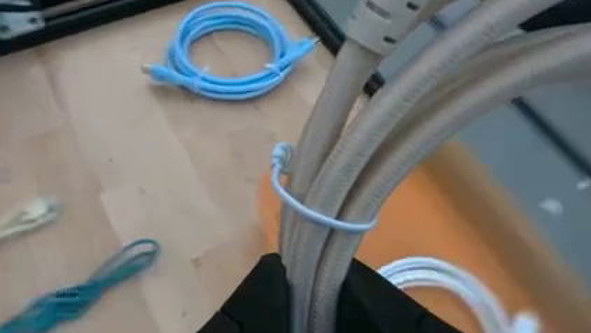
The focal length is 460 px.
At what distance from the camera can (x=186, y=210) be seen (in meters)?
0.414

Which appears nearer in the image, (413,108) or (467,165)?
(413,108)

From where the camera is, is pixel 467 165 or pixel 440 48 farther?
pixel 467 165

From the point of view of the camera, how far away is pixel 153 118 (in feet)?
1.528

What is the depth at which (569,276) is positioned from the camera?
369mm

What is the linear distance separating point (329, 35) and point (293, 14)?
60 mm

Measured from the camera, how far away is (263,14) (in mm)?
539

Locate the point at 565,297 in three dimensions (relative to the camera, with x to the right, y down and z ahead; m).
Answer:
(0.216, 0.106, 0.374)

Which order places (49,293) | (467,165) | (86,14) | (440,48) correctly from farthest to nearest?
(86,14) > (467,165) > (49,293) > (440,48)

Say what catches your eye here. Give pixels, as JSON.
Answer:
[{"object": "white cable", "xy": [465, 281]}]

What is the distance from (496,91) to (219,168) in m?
0.382

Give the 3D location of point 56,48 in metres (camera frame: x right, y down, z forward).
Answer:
(-0.270, -0.134, 0.498)

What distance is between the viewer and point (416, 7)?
78 mm

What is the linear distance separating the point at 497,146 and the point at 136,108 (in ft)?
4.919

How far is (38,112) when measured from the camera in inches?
17.62

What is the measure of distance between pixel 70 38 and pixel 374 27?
52.3cm

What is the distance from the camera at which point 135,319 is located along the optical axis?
354 millimetres

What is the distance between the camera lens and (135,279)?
1.221 feet
